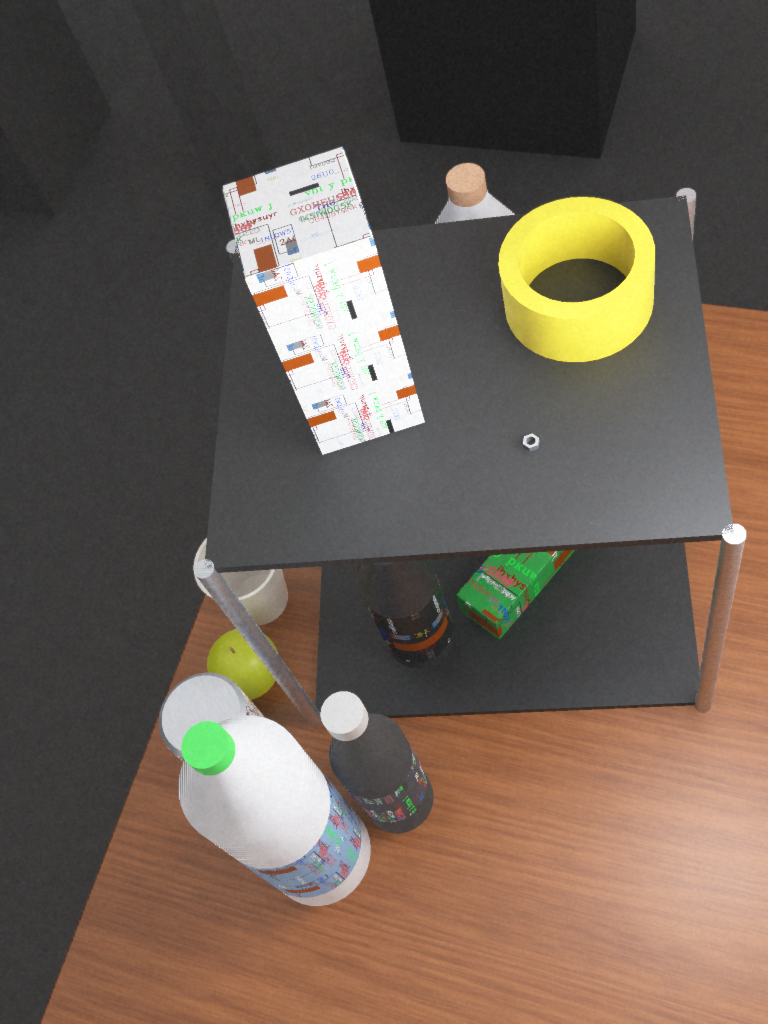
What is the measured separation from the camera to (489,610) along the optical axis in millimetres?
1010

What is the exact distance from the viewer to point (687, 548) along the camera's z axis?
105.3 cm

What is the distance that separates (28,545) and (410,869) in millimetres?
1253

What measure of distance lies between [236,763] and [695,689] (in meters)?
0.438

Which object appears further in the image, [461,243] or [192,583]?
[192,583]

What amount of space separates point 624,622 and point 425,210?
137.1cm

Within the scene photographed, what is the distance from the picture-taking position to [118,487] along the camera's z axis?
203.9 centimetres

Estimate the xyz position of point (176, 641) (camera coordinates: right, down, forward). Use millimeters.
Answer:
(-335, 209, 1877)

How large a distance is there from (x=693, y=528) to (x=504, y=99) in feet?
5.276

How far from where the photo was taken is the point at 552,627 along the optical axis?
1.032m

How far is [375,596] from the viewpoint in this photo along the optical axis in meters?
0.918

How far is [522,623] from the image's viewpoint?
103.9cm

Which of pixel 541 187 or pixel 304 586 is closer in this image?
pixel 304 586

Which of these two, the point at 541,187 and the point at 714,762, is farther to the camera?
the point at 541,187

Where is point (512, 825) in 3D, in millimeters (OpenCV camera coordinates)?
(107, 260, 966)

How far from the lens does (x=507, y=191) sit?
2.196 metres

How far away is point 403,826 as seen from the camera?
3.155 feet
